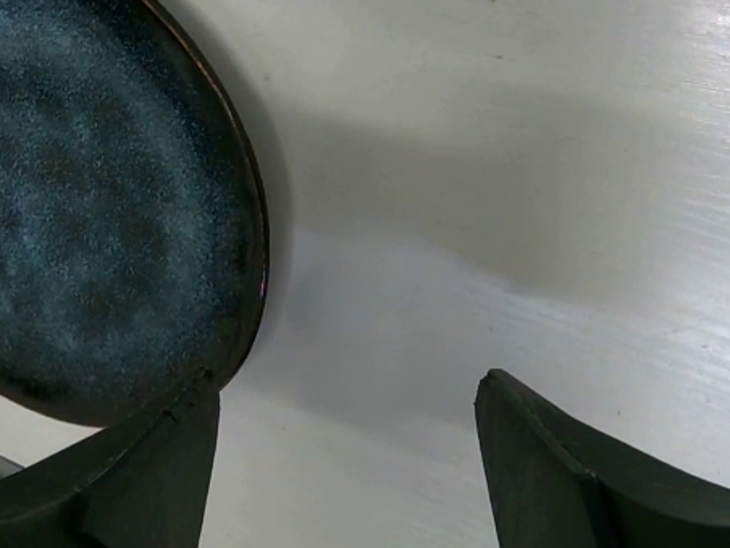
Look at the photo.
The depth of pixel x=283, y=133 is 7 in.
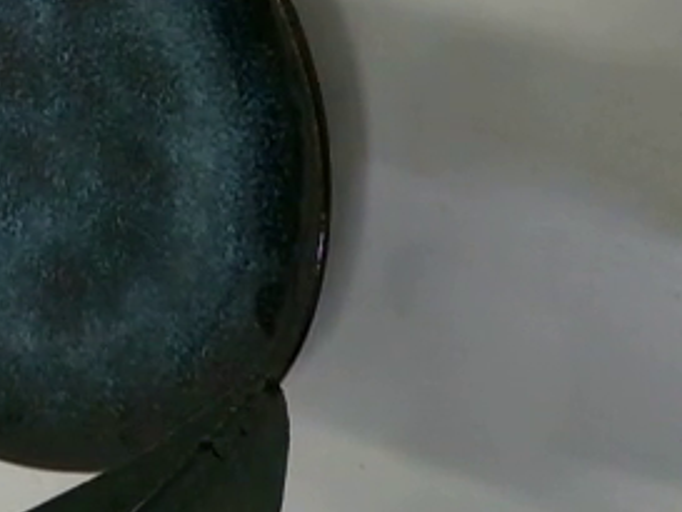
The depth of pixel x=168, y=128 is 8 in.
